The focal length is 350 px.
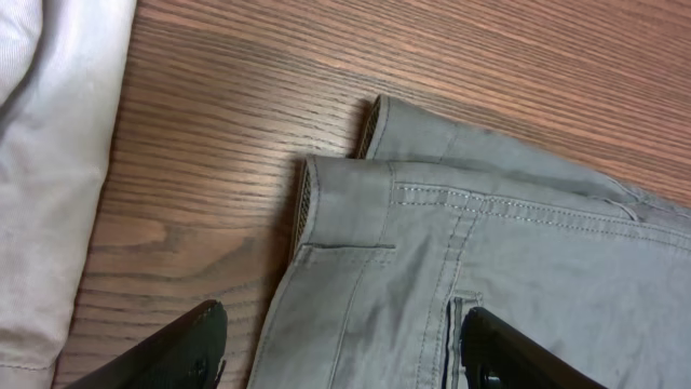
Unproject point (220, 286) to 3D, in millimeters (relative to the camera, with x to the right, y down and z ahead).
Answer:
(-61, 44, 169)

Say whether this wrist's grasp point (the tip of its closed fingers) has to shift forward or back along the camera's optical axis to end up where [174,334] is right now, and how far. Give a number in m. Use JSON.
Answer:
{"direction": "back", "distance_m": 0.024}

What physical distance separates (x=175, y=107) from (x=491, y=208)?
0.546 ft

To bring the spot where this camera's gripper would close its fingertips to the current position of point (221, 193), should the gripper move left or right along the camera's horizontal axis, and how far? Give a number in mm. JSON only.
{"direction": "left", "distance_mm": 59}

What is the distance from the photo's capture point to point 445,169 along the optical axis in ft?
0.589

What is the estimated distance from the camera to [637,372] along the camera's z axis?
24.3 centimetres

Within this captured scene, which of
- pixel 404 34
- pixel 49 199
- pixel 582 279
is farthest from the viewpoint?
pixel 582 279

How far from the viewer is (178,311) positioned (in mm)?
165

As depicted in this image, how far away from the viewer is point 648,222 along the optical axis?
22.8 centimetres

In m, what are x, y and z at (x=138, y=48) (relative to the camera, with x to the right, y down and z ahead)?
(-0.092, -0.065, 0.152)

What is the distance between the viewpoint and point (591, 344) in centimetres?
22.9

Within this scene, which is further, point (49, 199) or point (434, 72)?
point (434, 72)

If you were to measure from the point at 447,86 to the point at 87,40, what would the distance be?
16.6 cm

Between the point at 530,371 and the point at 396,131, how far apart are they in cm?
13.0

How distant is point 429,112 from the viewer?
183mm

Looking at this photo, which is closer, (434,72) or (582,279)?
(434,72)

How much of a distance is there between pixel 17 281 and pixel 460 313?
0.673ft

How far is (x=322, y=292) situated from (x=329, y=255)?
0.019 meters

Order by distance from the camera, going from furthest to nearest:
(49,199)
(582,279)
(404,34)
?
(582,279) > (404,34) > (49,199)

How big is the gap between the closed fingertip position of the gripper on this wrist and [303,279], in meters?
0.077

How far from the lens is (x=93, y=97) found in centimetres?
13.9

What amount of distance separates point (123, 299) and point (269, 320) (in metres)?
0.066

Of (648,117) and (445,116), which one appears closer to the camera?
(445,116)

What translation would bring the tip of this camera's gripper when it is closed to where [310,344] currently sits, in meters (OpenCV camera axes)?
(-0.017, 0.039, 0.076)

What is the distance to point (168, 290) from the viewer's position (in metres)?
0.163

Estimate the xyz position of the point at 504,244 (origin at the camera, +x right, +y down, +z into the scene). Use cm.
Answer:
(8.9, 2.8, 19.8)

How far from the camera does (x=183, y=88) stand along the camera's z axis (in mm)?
158
